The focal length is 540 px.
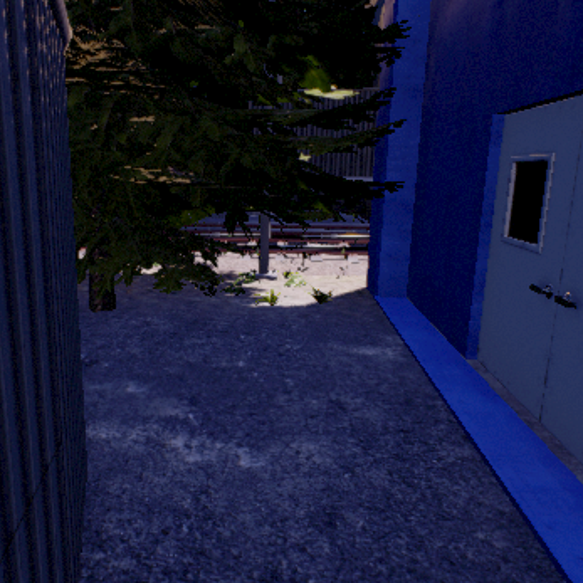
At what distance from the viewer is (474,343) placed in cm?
611

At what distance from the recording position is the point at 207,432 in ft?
13.8

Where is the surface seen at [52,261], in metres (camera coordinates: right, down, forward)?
(-0.93, -0.12, 1.96)

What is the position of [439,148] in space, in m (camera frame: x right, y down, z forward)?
(1.85, -1.86, 7.45)

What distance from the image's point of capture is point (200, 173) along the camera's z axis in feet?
17.7

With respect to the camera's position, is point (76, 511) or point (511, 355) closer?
point (76, 511)

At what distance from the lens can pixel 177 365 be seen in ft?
18.4

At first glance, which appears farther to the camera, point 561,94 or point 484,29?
point 484,29

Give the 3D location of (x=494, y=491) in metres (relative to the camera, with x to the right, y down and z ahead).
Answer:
(1.27, 1.29, 3.72)

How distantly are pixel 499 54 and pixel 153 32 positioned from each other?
3.46m

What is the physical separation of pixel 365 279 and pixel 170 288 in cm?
536

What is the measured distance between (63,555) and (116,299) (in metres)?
6.71

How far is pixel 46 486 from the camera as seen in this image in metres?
1.78

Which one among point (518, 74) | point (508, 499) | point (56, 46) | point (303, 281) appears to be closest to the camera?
point (56, 46)

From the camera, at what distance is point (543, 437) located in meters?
4.43

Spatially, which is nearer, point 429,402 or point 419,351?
point 429,402

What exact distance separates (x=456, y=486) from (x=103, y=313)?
215 inches

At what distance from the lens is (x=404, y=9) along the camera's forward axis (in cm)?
817

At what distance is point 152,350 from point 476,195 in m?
3.88

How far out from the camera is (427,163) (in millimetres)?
8030

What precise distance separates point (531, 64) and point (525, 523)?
354 centimetres

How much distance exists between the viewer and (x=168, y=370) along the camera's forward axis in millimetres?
5451

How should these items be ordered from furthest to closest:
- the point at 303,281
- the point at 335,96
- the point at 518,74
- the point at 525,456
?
1. the point at 303,281
2. the point at 335,96
3. the point at 518,74
4. the point at 525,456
